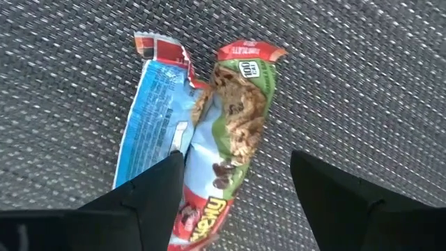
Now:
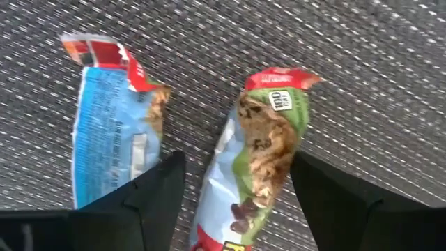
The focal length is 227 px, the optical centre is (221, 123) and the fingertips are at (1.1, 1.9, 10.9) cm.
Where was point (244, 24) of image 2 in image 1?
[252, 15]
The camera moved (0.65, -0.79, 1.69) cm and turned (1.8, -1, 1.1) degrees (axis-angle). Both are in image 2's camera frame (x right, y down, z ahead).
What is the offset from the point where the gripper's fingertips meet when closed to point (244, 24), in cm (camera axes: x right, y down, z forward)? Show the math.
In image 1: (252, 15)
Lens distortion: small, but the shift is too small to rely on once the turn is undone
Depth by eye ≈ 9.3 cm
Right of the camera = (x - centre x) × depth / focal length = (244 - 221) × 9.3 / 227 = 0.9 cm
Down from the camera = (y - centre y) × depth / focal length = (24 - 123) × 9.3 / 227 = -4.1 cm
Offset = (right, down, depth) - fingertips = (0.9, -4.1, 9.3) - (1.1, 1.9, 10.9) = (-0.2, -6.0, -1.6) cm
Would closing now pinch that exact spot? no
